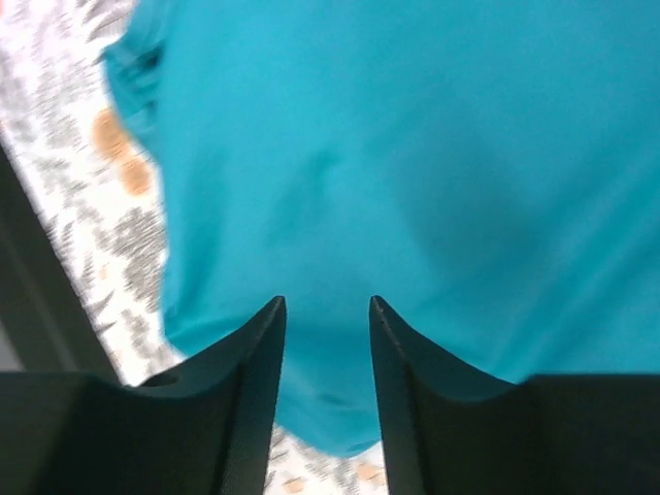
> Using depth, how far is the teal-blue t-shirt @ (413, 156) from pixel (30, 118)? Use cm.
34 cm.
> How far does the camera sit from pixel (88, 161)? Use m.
0.33 m.
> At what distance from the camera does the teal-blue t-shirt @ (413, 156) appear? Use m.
0.24 m.
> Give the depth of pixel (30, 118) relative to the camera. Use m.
0.35 m.
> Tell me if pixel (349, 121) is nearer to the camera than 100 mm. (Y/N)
N.
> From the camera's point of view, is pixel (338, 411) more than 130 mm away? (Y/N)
Y.
